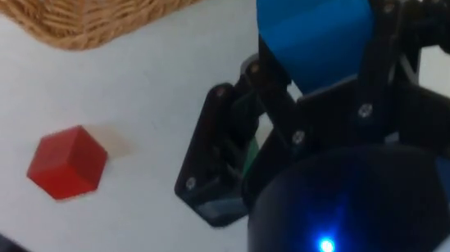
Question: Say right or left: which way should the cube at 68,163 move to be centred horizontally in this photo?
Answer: Right

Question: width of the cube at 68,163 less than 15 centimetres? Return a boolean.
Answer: True

